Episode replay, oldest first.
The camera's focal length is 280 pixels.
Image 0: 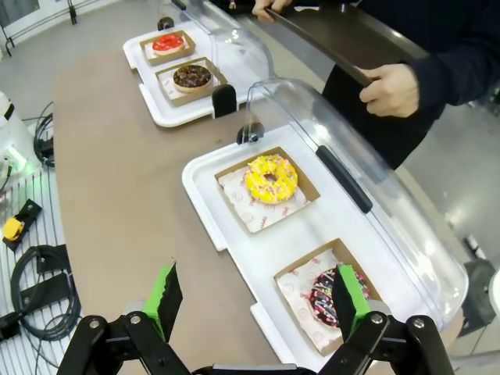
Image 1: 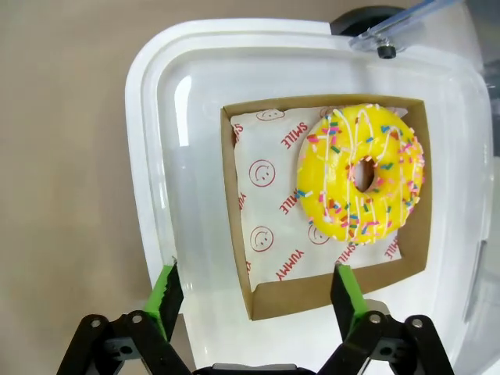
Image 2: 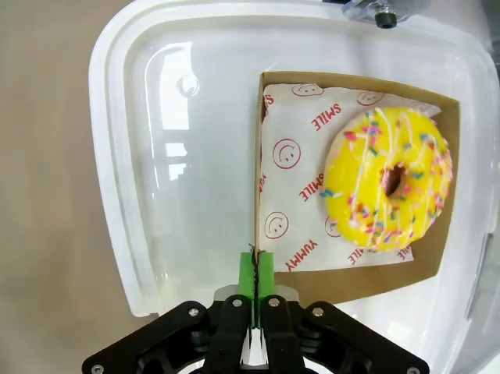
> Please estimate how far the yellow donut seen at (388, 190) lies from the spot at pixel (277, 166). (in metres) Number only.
0.071
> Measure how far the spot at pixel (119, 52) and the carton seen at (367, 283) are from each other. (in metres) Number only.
0.209
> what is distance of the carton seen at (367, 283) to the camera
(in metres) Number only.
0.179
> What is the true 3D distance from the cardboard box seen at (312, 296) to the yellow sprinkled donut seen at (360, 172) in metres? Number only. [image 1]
0.094
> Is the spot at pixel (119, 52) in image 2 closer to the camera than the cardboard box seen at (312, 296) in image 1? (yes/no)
Yes.
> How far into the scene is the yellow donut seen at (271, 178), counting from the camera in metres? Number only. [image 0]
0.510
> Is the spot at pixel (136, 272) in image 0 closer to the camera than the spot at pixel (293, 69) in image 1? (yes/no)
No.
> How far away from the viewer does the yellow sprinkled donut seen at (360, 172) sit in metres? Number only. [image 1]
0.192
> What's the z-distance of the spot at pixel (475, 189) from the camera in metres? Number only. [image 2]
0.201
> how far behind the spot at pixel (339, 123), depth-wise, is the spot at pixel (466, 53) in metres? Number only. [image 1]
0.052
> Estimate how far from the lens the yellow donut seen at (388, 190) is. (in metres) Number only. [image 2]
0.160
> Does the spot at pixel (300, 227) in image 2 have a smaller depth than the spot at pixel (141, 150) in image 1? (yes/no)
No.
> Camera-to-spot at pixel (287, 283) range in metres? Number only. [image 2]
0.179
